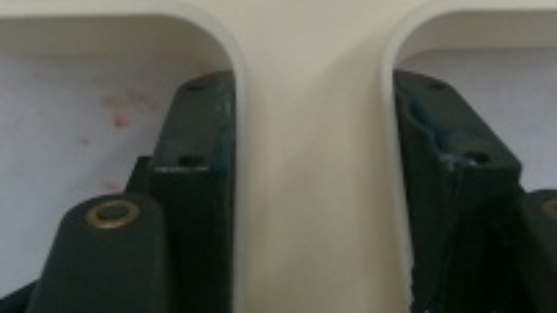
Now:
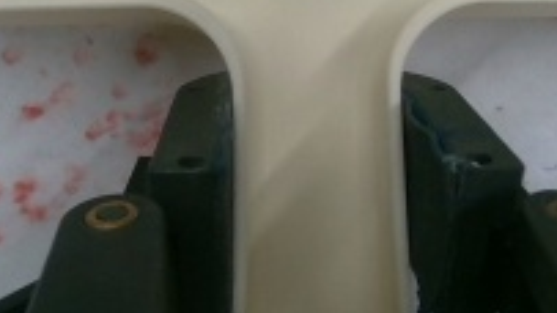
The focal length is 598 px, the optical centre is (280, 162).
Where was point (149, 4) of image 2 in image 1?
moved
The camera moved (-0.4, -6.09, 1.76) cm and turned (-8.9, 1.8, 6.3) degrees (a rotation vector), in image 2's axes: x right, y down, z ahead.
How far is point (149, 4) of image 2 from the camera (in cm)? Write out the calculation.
In image 1: it moved, so can't triangulate
Depth by eye ≈ 8.5 cm
